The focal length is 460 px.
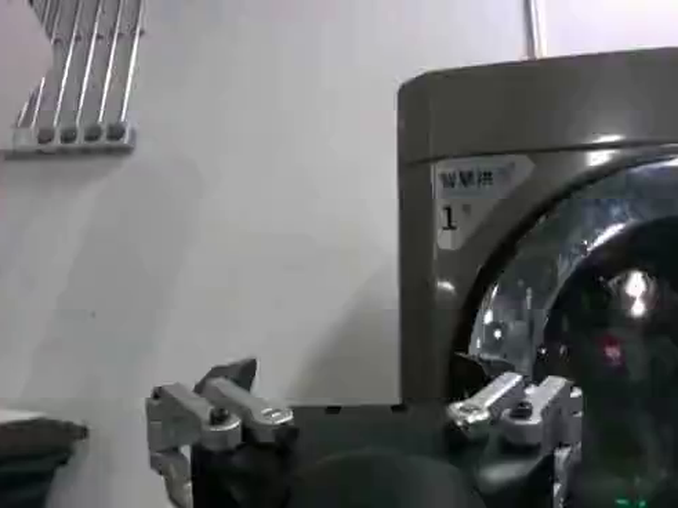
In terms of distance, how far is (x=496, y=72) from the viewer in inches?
24.52

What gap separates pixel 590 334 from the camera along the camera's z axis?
23.49 inches

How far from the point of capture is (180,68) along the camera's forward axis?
71.50 inches

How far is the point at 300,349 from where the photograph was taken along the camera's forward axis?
4.650 feet

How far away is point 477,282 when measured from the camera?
1.887 ft

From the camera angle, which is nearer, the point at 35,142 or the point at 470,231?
the point at 470,231

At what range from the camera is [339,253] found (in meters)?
1.48

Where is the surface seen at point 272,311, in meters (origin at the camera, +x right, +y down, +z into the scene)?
(-0.214, 0.185, 1.469)

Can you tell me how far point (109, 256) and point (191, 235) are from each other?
31.9 centimetres

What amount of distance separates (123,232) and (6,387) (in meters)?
0.67

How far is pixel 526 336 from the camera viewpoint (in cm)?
54.5

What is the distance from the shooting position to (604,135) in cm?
57.0

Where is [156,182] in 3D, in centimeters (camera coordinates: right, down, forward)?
(-67.4, -26.2, 168.7)

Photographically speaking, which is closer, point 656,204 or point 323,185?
point 656,204

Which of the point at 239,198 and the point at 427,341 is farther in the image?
the point at 239,198

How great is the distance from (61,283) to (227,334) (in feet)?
2.24

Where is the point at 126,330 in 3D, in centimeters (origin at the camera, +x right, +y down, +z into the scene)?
(-72.5, 26.2, 154.5)

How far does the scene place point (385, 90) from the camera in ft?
5.29

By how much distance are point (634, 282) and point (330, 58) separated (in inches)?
55.29

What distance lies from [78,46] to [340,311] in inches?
64.46

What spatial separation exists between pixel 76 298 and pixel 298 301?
0.82 metres
